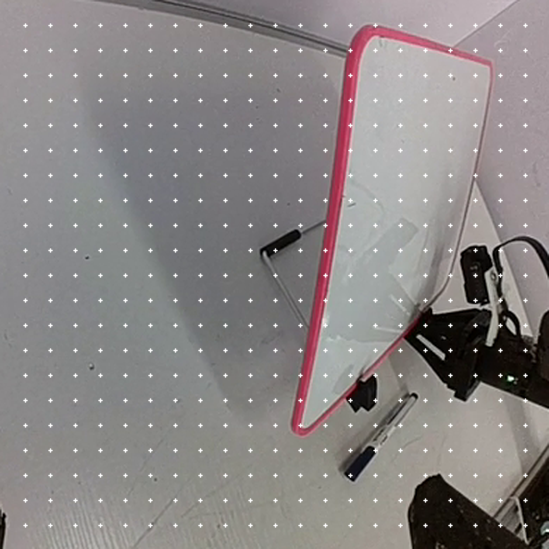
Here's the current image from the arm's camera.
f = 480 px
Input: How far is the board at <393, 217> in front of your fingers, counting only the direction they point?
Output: about 9.1 in
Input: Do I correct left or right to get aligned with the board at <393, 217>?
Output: right
